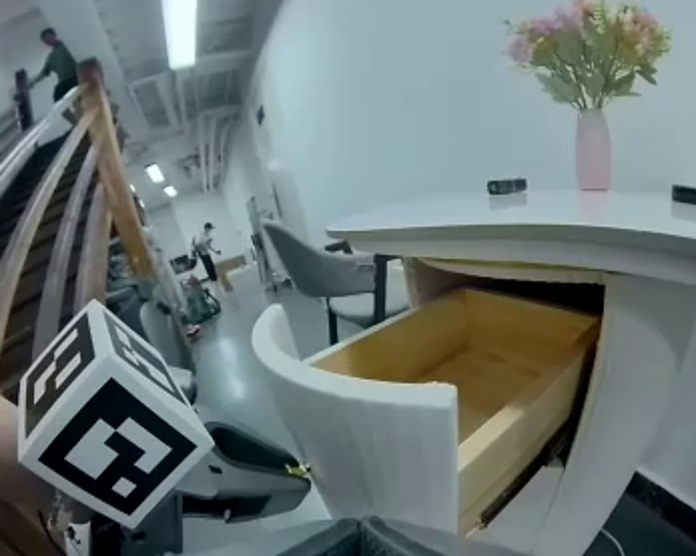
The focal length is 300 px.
From the camera's point of view, is the pale pink vase at [592, 147] or pixel [642, 364] farther away?
Answer:
The pale pink vase at [592, 147].
Tell me if pixel [95, 460] is beyond 51 millimeters from the camera. (yes/no)
Answer:
Yes
Quick sanity check: pixel [438, 296] more than 200 millimeters out from the camera? (yes/no)
Answer:
Yes
how far past pixel [376, 79] is pixel [139, 159], depth-wise
(in mm) Roughly is fine.
Answer:
It's 3092 millimeters farther away.
Who is nearer to the camera, pixel [155, 338] or pixel [464, 390]?
Answer:
Pixel [464, 390], by the look of it.
